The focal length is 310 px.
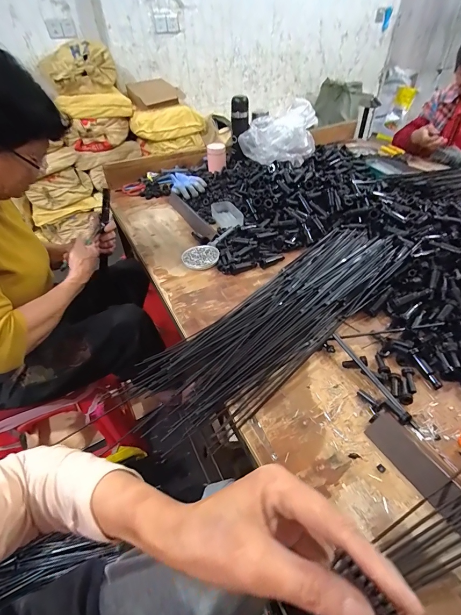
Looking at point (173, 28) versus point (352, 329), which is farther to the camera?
point (173, 28)

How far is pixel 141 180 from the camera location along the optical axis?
42.12 inches

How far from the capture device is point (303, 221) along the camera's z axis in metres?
0.779

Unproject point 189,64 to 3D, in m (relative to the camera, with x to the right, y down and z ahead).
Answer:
(-0.282, -1.689, 2.130)

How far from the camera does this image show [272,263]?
0.713m

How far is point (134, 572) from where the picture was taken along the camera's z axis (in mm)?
383

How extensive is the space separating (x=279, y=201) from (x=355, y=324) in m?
0.408

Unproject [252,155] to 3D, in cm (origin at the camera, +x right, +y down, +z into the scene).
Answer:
(7.2, -48.7, 98.2)

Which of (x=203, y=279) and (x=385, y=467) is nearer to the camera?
(x=385, y=467)

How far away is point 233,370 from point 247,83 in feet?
8.306

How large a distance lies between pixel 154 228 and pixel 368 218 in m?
0.561

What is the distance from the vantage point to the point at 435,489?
13.71 inches

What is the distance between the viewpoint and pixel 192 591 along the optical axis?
35.6 cm

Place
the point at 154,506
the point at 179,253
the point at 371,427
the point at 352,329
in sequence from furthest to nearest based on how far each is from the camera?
the point at 179,253
the point at 352,329
the point at 371,427
the point at 154,506

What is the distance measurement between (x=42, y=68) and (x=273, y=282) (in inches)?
69.51

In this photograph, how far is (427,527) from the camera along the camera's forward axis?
326 mm

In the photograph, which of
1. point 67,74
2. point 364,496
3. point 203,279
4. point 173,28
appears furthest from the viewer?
point 173,28

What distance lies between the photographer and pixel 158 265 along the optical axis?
72.5 cm

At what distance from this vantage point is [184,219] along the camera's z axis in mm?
879

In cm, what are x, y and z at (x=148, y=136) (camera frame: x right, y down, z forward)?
(-49.7, -103.8, 185.6)

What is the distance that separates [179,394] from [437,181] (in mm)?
882

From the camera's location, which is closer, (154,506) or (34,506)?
(154,506)

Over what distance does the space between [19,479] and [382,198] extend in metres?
0.875
